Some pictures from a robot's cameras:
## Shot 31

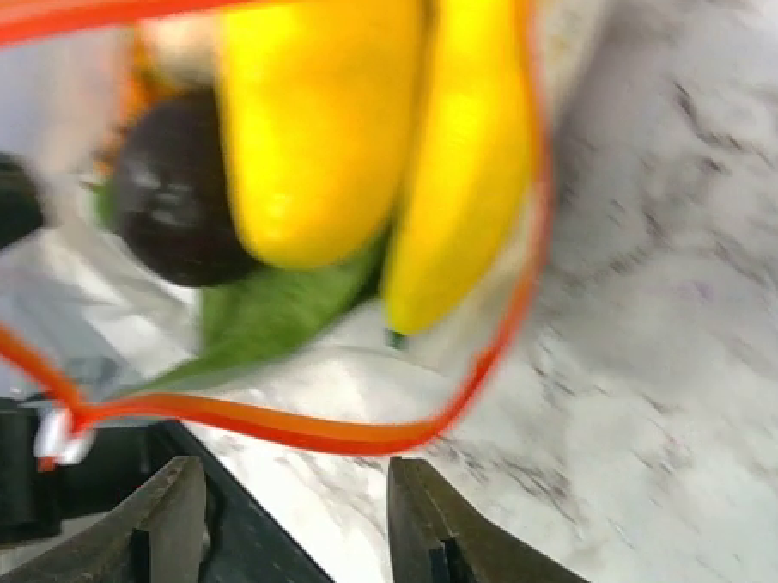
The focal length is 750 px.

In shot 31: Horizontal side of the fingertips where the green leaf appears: left
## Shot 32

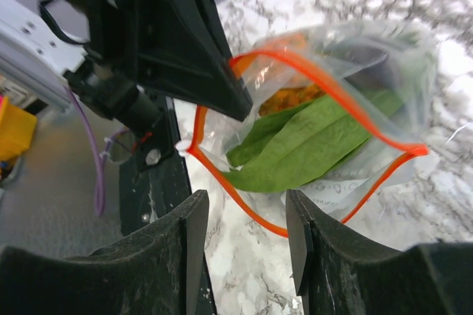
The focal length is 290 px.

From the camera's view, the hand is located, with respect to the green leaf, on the left.
